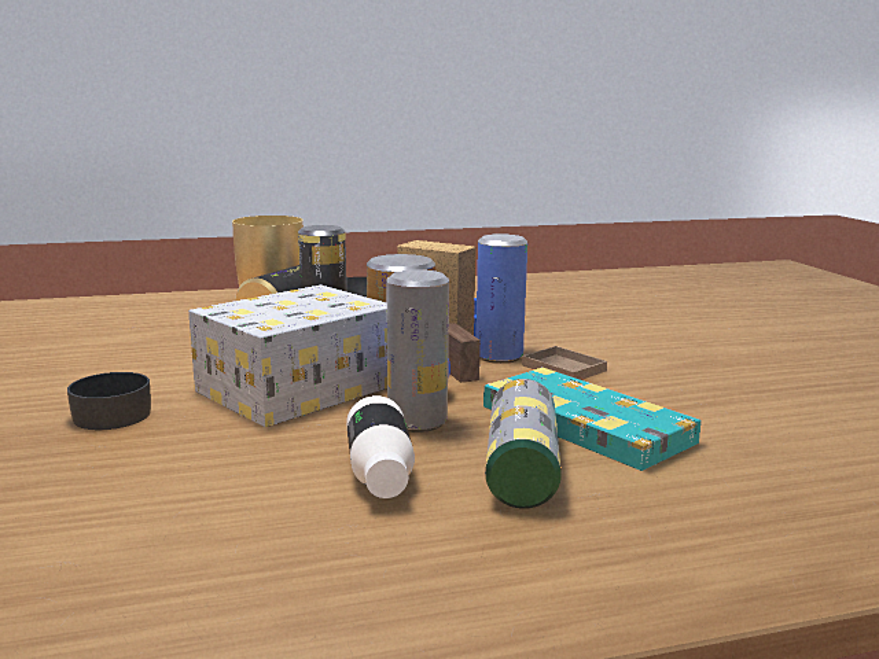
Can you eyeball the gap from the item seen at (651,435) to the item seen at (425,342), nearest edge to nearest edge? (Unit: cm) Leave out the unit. 4
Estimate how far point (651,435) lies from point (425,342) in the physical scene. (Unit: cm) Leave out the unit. 20
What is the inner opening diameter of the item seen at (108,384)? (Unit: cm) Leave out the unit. 6
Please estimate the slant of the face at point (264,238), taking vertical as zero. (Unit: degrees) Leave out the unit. 0
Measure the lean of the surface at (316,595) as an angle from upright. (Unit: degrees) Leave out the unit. 90
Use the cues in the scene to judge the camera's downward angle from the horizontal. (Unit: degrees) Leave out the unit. 16
